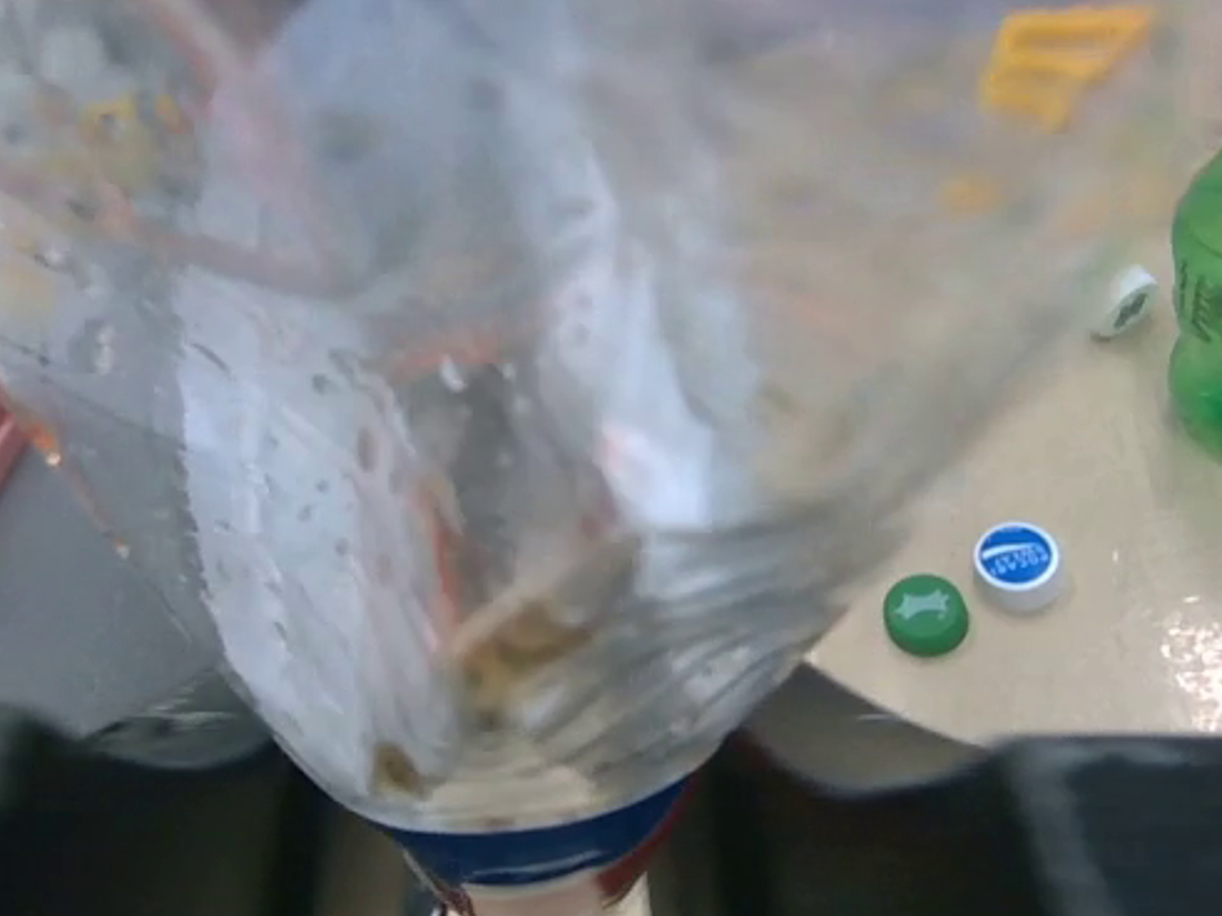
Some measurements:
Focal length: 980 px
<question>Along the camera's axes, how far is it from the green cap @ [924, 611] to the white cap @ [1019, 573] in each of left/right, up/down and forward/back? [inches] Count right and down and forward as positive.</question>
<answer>(1.2, -0.6, -0.3)</answer>
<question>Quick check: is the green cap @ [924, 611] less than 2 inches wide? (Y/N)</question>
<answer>Y</answer>
